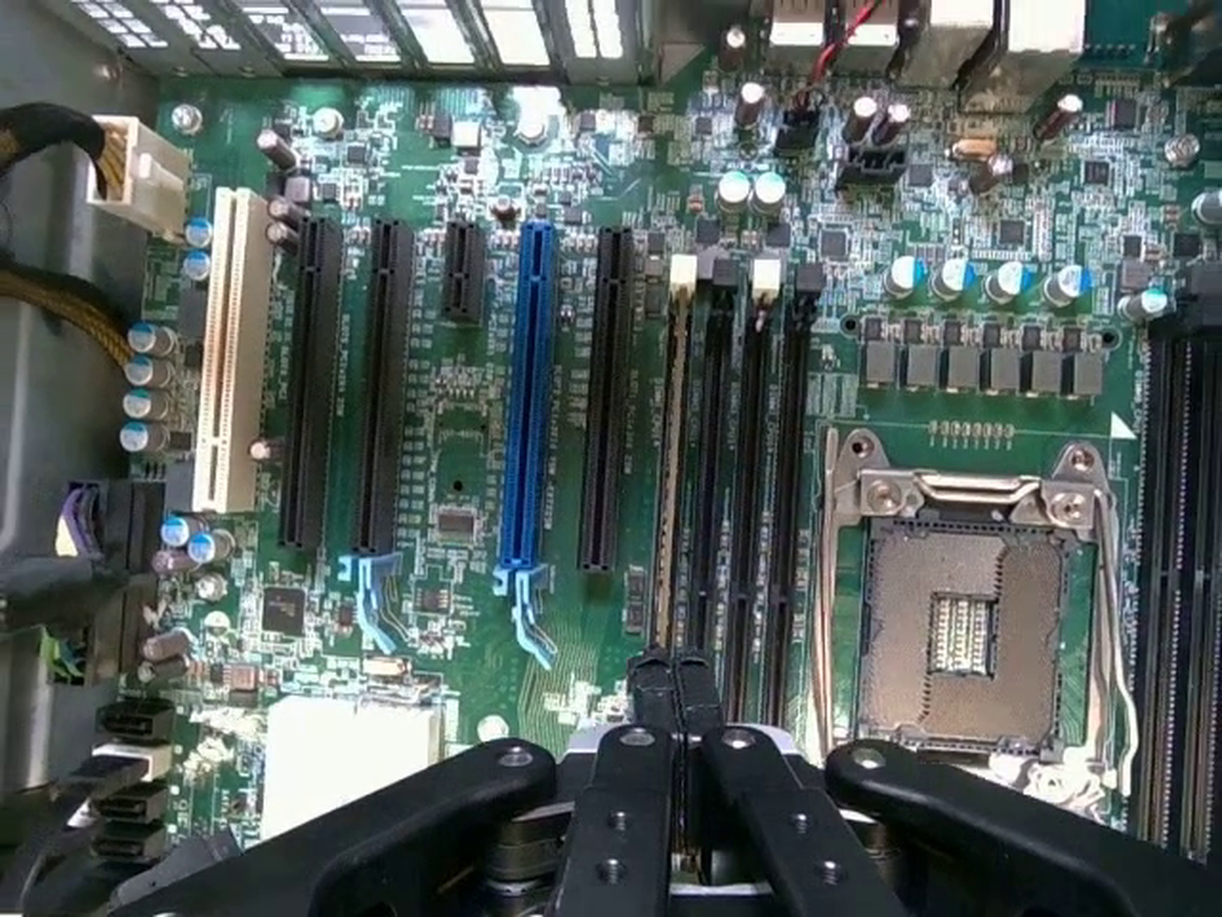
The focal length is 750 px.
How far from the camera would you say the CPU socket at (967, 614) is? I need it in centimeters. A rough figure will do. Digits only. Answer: 19
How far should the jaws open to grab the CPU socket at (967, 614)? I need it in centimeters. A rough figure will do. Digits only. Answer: 5
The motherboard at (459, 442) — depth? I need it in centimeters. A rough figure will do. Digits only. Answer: 21
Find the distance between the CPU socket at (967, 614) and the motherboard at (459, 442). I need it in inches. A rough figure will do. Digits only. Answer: 6
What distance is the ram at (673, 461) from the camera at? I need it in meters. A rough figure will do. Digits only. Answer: 0.20
